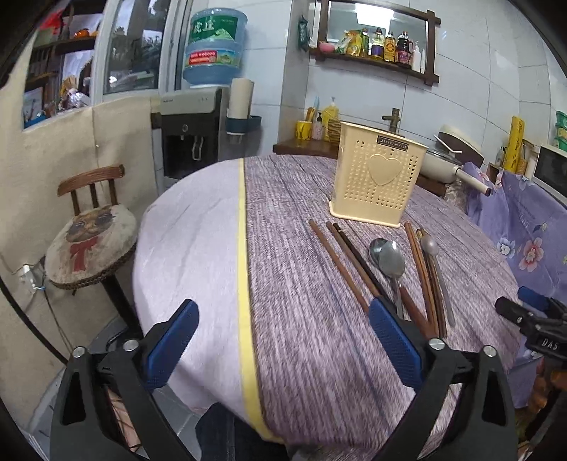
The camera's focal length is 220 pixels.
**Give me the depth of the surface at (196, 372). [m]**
Approximately 0.130 meters.

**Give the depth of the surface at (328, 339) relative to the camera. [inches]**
Approximately 6.6 inches.

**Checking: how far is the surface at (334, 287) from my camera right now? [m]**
Approximately 0.222 meters.

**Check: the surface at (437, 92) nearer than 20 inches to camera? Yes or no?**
No.

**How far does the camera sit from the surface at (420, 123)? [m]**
Approximately 0.967 meters.

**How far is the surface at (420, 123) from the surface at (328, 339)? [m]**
Approximately 1.349 meters.

